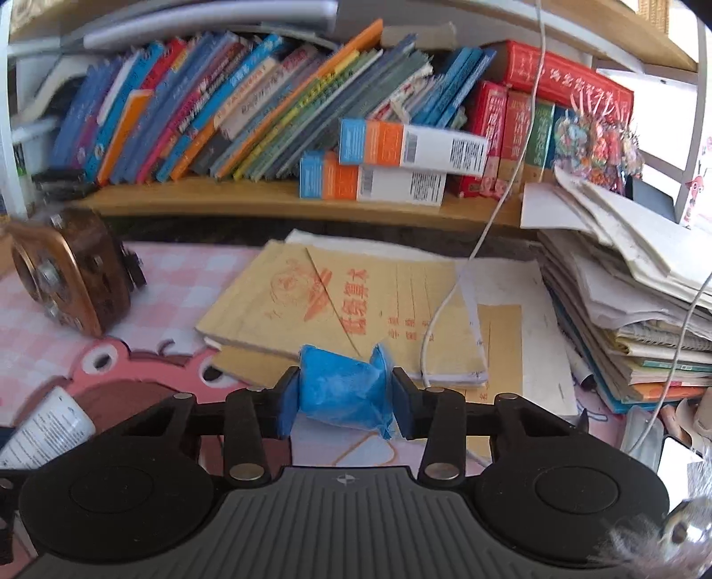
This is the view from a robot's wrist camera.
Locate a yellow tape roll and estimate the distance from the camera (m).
no yellow tape roll in view
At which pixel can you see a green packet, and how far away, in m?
green packet not found
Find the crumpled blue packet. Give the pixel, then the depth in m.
343,388, 0.130 m
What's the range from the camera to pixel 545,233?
0.254 m
